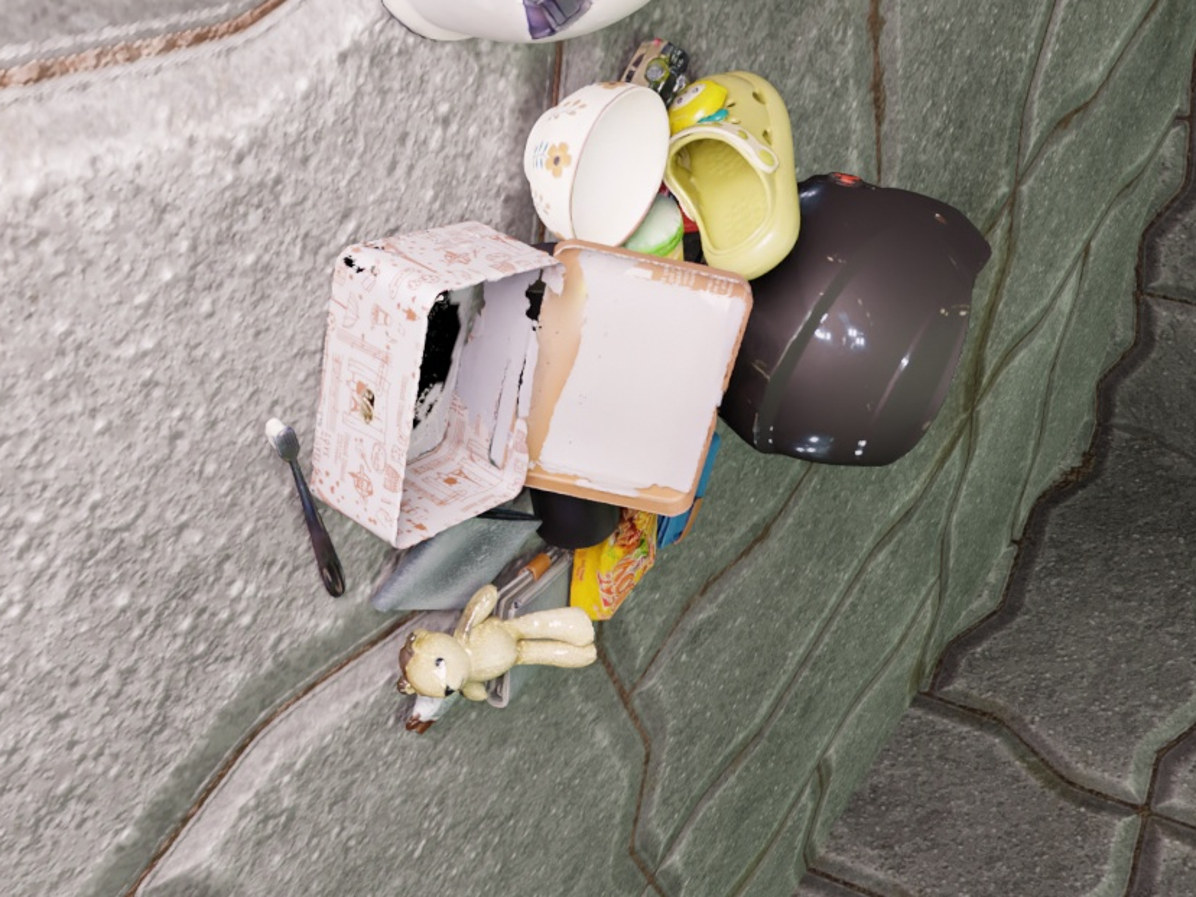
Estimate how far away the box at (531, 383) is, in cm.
84.3
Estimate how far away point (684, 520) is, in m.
1.241
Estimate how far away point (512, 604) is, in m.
1.094
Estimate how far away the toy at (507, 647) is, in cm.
101.1
